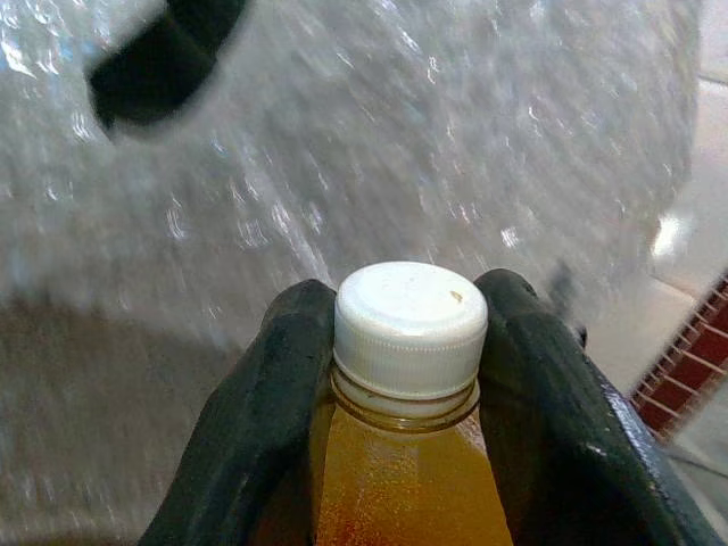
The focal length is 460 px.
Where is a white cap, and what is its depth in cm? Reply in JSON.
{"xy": [411, 319], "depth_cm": 7.4}
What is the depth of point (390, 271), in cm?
8.7
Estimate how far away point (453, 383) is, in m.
0.075
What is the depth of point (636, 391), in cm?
68.9
